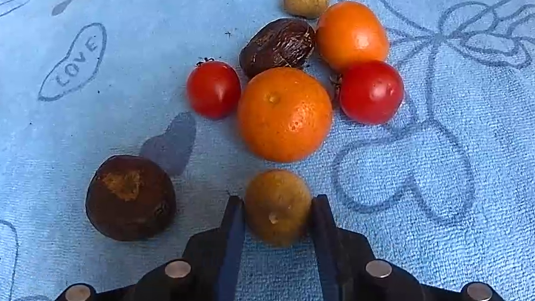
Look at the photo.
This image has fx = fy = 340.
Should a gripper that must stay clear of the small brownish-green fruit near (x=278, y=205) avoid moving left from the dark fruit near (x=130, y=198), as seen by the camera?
No.
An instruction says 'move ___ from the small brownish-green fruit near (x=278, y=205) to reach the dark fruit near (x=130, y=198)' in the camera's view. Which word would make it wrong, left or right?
Right.
